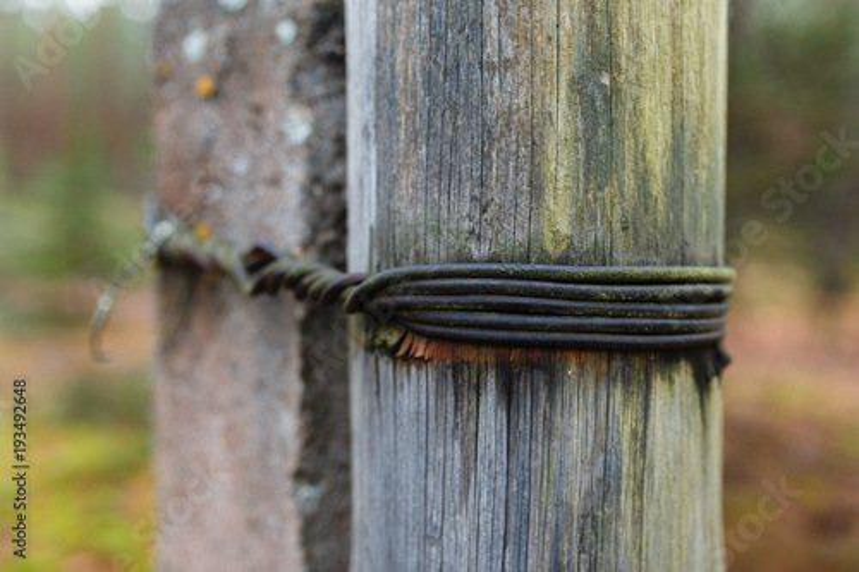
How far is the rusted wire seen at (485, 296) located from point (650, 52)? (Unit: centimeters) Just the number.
12.6
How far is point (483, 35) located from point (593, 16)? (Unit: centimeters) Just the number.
4.6
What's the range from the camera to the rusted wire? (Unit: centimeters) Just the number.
33.3
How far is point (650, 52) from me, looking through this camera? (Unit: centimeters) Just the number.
34.2
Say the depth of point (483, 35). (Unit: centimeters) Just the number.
33.7
